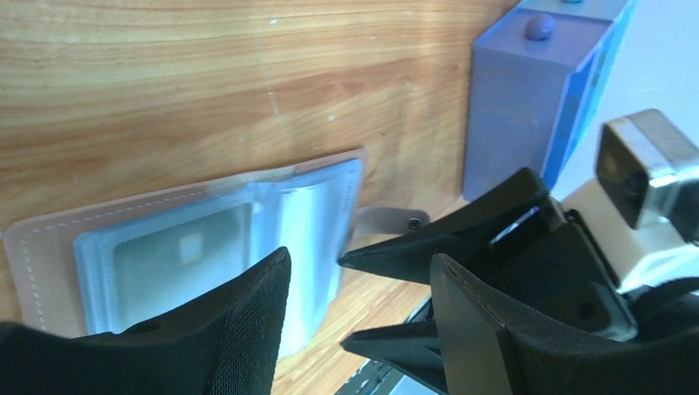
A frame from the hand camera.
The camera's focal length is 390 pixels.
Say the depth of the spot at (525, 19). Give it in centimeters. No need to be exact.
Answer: 30 centimeters from the camera.
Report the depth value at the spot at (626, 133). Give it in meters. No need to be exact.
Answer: Roughly 0.17 meters from the viewpoint.
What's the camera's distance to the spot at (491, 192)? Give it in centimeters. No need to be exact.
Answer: Roughly 22 centimeters from the viewpoint.
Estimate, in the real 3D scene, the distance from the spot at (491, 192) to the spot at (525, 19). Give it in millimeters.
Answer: Approximately 165 millimeters.
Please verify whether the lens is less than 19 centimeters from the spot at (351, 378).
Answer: No.
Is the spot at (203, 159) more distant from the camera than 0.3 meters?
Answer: No.
